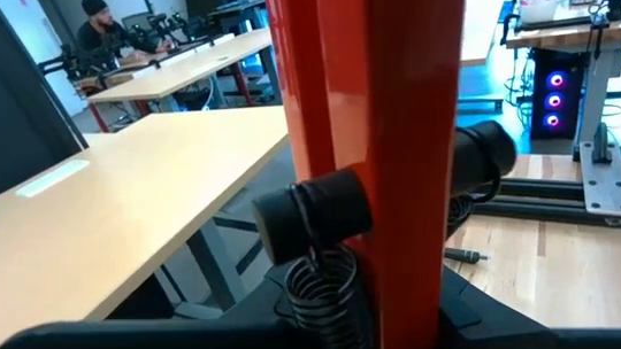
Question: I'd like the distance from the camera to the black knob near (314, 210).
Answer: roughly 2.0in

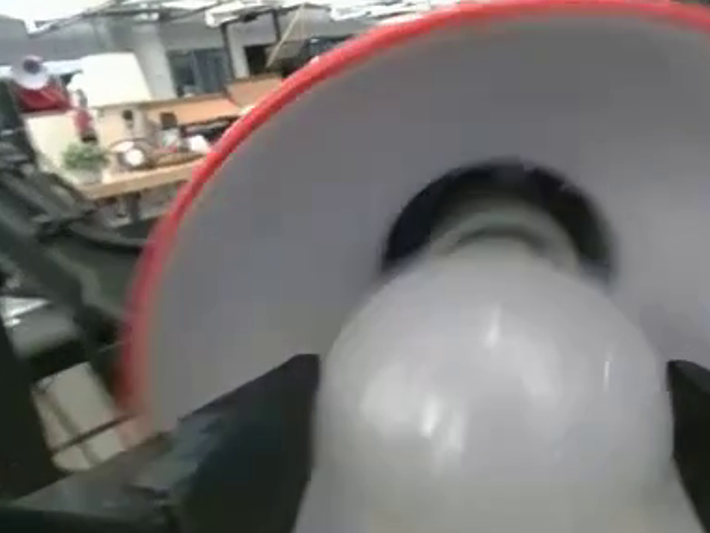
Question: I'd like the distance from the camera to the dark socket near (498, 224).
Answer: roughly 4.8in

